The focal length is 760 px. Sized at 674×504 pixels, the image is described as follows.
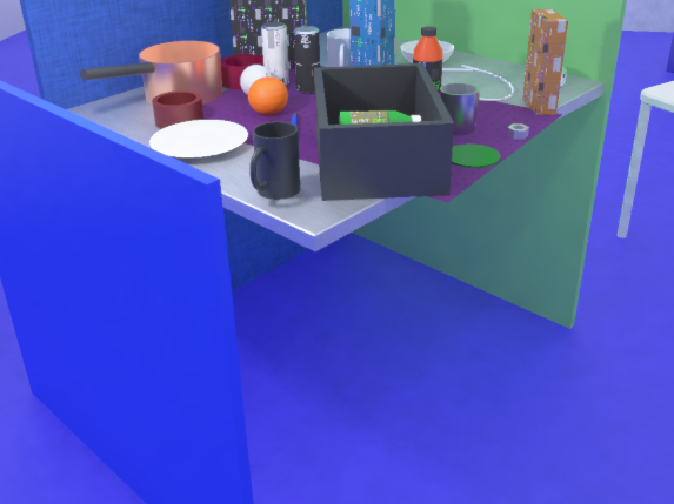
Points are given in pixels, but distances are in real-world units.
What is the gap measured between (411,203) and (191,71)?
860 mm

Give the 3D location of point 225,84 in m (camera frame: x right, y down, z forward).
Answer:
(-0.246, -0.370, 1.658)

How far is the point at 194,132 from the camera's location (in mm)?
1426

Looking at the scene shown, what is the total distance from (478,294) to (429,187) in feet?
3.198

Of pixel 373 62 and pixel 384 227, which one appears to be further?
pixel 384 227

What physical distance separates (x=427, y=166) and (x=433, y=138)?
4.7cm

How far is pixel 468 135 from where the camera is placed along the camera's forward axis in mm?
1398

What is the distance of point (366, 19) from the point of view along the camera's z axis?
1.568 meters

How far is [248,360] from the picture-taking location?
73.83 inches

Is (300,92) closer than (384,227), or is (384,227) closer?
(300,92)

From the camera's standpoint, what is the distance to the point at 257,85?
147.1 centimetres

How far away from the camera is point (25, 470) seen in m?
1.578

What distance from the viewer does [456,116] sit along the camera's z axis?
1381 mm

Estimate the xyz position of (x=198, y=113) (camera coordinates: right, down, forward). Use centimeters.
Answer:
(-26.9, -26.9, 146.1)

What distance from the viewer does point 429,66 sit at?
59.32 inches

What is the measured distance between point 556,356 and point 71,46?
4.309 ft

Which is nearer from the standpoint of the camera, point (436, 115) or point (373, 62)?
point (436, 115)
